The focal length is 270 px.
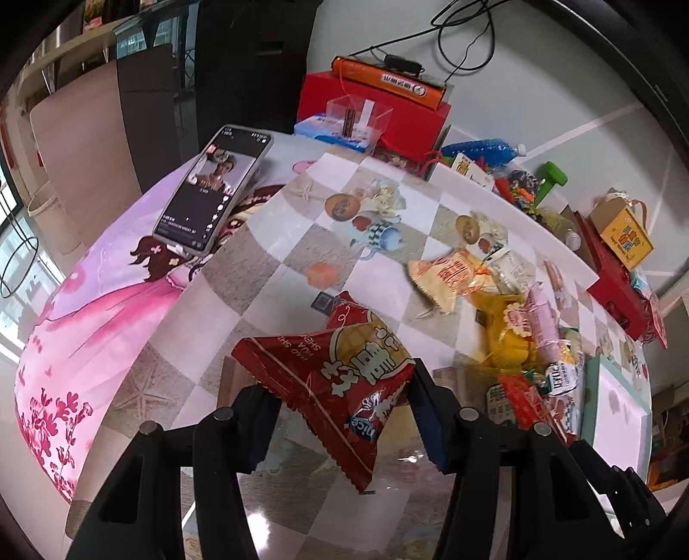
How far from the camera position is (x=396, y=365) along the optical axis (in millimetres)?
97

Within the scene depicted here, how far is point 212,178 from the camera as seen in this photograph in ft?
0.788

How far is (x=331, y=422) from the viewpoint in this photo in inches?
3.36

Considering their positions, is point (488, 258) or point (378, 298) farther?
point (488, 258)

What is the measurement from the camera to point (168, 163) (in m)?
0.401

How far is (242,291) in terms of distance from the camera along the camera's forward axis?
0.212m

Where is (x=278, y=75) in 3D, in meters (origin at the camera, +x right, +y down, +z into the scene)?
(-0.129, -0.439, 0.378)

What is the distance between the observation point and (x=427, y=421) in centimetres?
8.4

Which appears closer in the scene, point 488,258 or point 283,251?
point 283,251

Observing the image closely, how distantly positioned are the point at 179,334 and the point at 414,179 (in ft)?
1.155

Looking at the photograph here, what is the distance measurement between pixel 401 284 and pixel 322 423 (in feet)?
0.651

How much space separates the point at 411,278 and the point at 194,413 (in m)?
0.236

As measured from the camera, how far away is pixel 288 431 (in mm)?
173

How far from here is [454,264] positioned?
235 millimetres

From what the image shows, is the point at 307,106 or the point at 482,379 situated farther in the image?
the point at 307,106

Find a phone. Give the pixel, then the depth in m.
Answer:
(215, 194), 0.238 m

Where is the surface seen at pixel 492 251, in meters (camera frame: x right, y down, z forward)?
(0.207, -0.061, 0.322)

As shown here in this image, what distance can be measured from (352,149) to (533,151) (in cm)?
52.0
